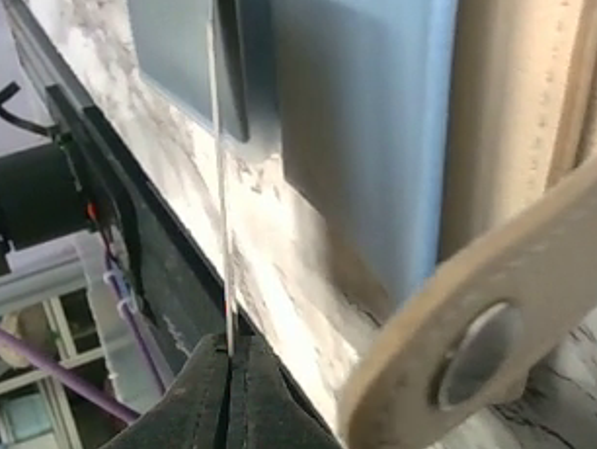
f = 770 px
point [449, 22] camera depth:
9.4 centimetres
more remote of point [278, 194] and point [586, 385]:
point [278, 194]
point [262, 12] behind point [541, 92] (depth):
5.6 centimetres
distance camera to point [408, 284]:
12.5 centimetres
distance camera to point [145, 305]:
45.8 centimetres
